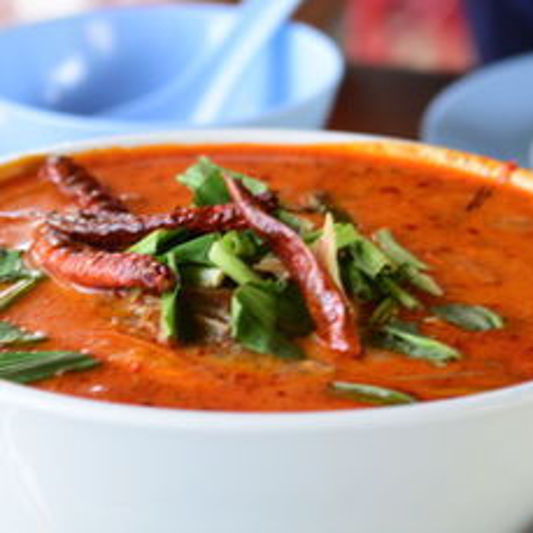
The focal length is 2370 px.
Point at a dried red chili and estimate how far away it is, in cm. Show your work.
Position in the image: (303, 273)
Endpoints: (226, 173), (359, 352)
Size in the image = √((359 - 226)² + (352 - 173)²) = 223 px
True size ≈ 5.0 cm
Distance from the camera = focal length · true size / size in the image = 2370 · 5.0 / 223 = 53.1 cm
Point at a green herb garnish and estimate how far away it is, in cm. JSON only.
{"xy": [31, 364], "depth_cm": 51.6}
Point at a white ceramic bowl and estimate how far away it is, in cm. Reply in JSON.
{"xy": [254, 473], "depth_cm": 48.6}
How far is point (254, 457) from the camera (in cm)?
48.3
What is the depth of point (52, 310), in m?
0.549
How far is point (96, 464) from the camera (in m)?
0.492
